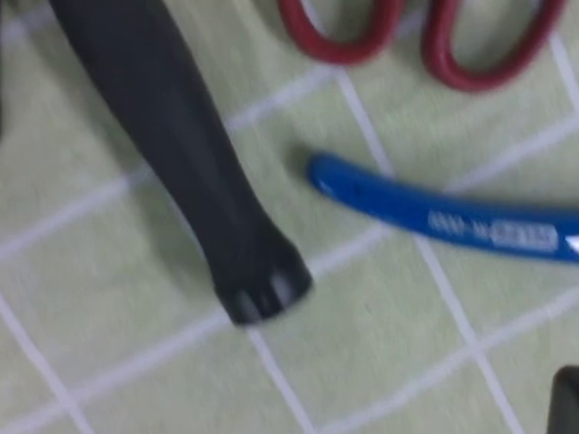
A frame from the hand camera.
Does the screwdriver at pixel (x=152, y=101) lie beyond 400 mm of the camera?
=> no
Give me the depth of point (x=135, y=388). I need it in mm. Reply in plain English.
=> The estimated depth of point (x=135, y=388) from the camera is 230 mm.
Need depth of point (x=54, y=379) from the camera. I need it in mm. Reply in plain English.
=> Point (x=54, y=379) is at a depth of 227 mm.
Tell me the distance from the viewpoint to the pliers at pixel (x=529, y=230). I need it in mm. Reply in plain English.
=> The z-distance from the camera to the pliers at pixel (x=529, y=230) is 226 mm.
